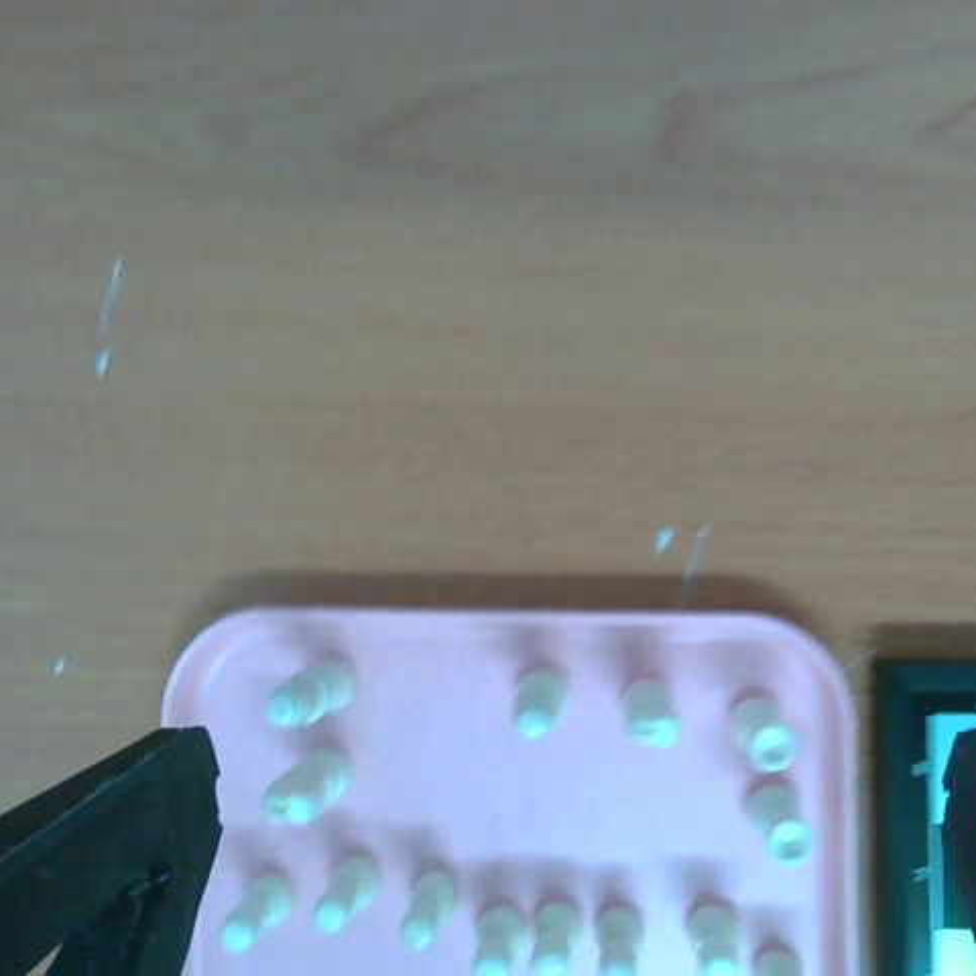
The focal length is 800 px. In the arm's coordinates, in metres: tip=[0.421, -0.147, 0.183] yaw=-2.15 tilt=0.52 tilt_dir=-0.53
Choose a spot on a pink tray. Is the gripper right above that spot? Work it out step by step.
Pink tray: pixel (586, 814)
Going straight down, the gripper lands at: (598, 639)
Error right in the image ≈ -0.004 m
Error up in the image ≈ -0.056 m
Image right, in the arm's axes = (cos(yaw), sin(yaw)) = (cos(-2.15), sin(-2.15)) = (-0.547, -0.837)
Image up, in the arm's axes = (-sin(yaw), cos(yaw)) = (0.837, -0.547)
Move = error right * image right + error up * image up = -0.004 * (-0.547, -0.837) + (-0.056) * (0.837, -0.547) = (-0.045, 0.034) m
Target = tip + move = (0.421, -0.147) + (-0.045, 0.034) = (0.376, -0.113) m
Length of the move = sqrt((-0.045)^2 + 0.034^2) = 0.056 m
Lined up (within 0.02 m)? 0.056 >= 0.02, so no
